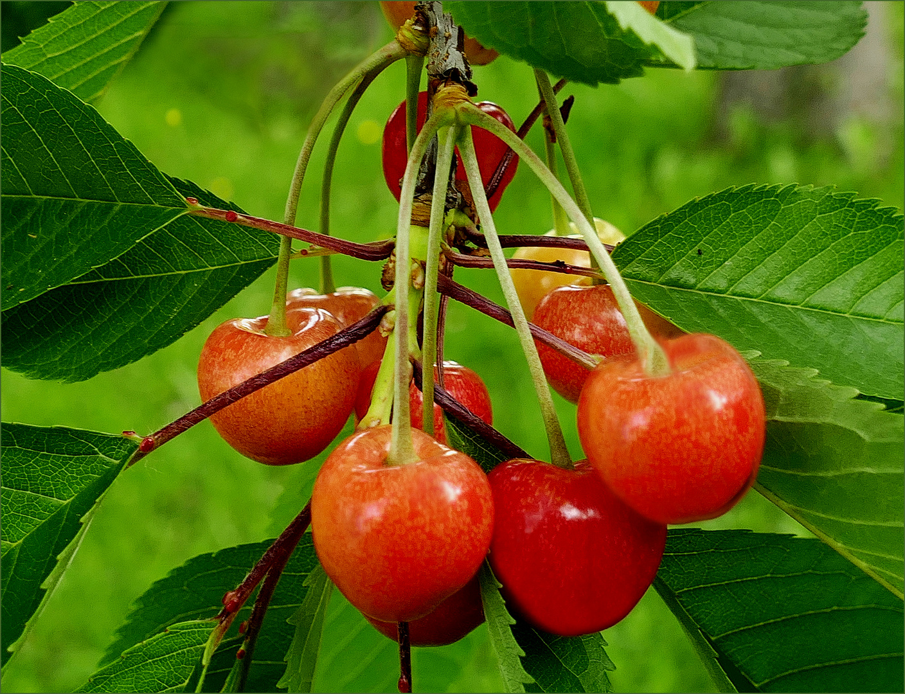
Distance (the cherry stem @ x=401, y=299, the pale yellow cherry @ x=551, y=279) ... 6.0 cm
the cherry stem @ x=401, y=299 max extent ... 4.1 cm
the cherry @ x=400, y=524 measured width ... 2.1 cm
